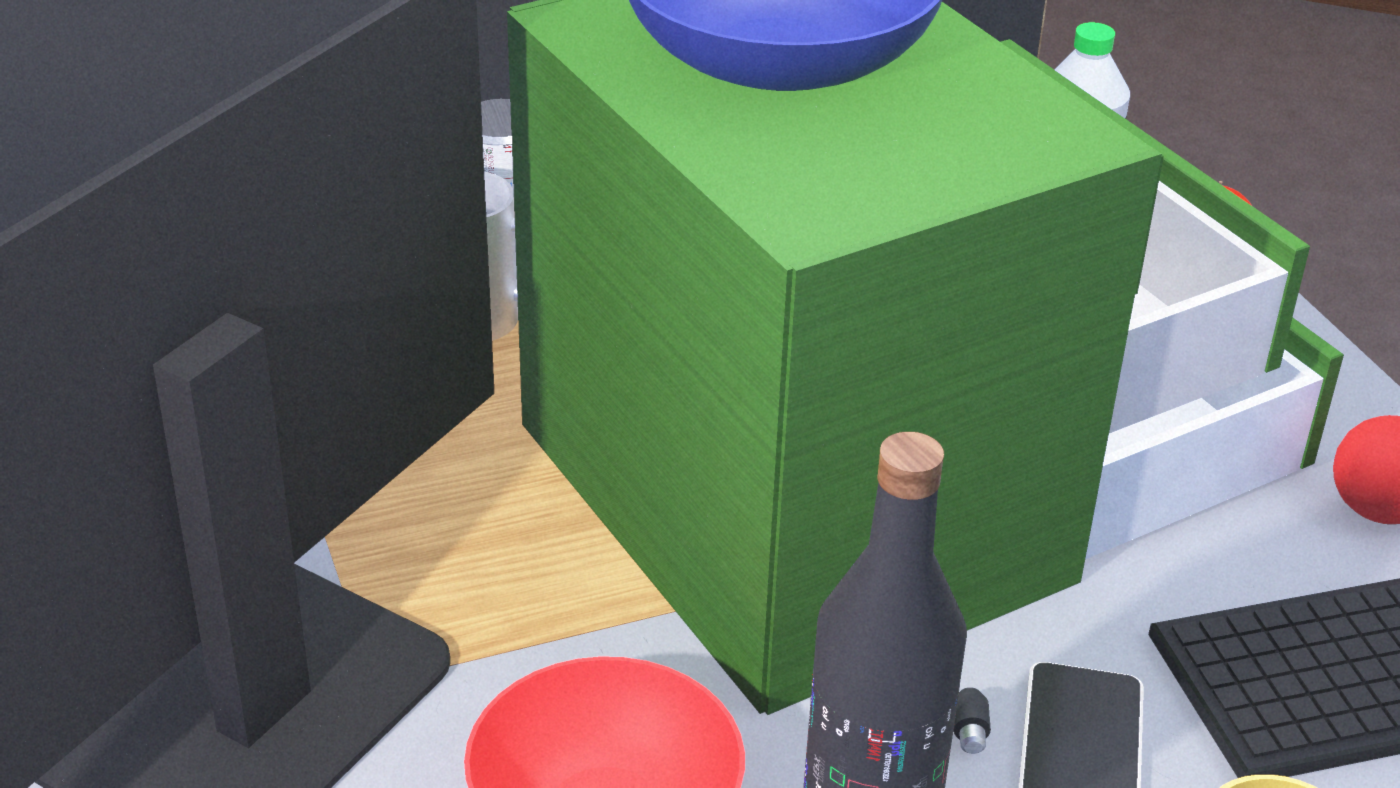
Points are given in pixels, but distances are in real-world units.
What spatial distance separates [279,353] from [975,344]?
38.8cm

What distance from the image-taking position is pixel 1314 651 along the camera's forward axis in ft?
4.17

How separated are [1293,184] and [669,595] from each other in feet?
8.06

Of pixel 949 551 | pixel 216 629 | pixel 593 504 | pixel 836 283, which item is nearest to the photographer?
pixel 836 283

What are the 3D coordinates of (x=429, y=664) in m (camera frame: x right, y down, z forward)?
(-0.166, 0.166, 1.253)

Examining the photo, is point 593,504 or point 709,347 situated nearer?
point 709,347

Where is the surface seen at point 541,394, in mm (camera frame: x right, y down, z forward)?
(-109, 0, 1404)

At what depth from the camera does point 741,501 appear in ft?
3.85

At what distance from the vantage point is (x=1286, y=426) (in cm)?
138.8

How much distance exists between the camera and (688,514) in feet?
4.08

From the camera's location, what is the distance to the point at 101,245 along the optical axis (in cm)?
98.0

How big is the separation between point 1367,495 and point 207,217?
783 mm

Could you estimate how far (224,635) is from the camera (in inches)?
44.99

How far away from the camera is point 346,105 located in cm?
110.6

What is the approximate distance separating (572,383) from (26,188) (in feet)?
1.84

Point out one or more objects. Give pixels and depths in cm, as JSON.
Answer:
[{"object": "bottle", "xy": [889, 642], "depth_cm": 100.4}]

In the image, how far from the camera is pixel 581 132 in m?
1.21

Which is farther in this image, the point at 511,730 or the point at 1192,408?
the point at 1192,408
